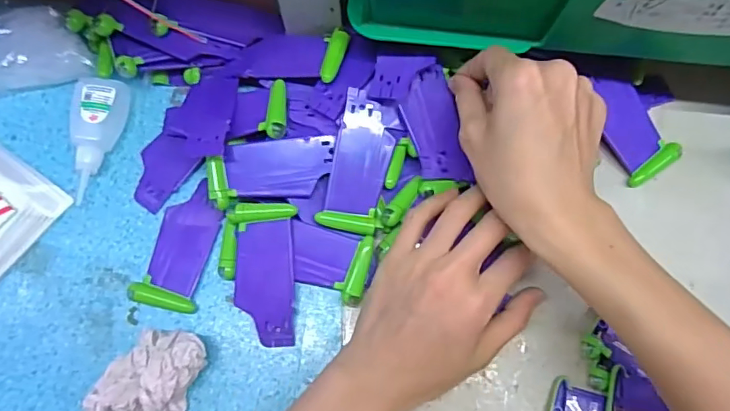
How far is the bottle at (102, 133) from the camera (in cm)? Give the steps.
Edge pixels: (97, 78), (79, 205)
Physical span ~ 8.9 cm
Span in the image = sqrt((97 - 79)**2 + (205 - 78)**2) = 128 px
Focal length ~ 520 px
Distance = focal length * physical span / span in the image = 520 * 8.9 / 128 = 36.2 cm
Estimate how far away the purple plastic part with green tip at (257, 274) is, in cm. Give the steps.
Edge pixels: (265, 203), (264, 346)
Physical span ~ 9.1 cm
Span in the image = sqrt((265 - 264)**2 + (346 - 203)**2) = 143 px
Distance = focal length * physical span / span in the image = 520 * 9.1 / 143 = 33.1 cm
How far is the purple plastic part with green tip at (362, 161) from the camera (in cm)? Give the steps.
Edge pixels: (363, 90), (327, 227)
Physical span ~ 9.1 cm
Span in the image = sqrt((363 - 327)**2 + (227 - 90)**2) = 142 px
Distance = focal length * physical span / span in the image = 520 * 9.1 / 142 = 33.3 cm
